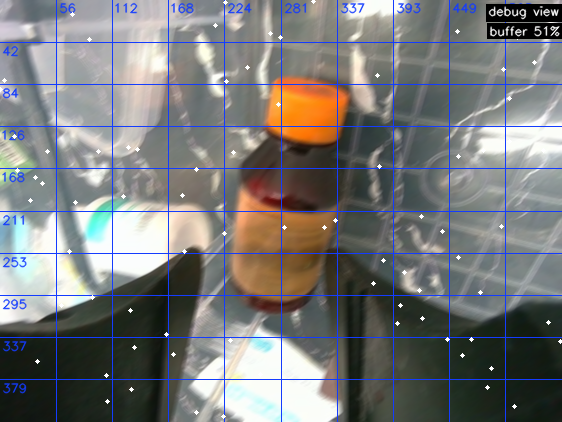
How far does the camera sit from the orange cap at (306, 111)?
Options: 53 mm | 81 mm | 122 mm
122 mm
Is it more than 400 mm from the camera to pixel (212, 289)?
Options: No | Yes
No
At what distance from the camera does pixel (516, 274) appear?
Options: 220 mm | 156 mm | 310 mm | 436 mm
156 mm
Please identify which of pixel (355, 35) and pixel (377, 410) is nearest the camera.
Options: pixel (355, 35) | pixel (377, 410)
pixel (377, 410)
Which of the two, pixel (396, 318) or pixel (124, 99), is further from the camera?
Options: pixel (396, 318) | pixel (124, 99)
pixel (124, 99)
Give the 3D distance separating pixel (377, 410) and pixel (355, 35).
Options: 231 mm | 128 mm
128 mm
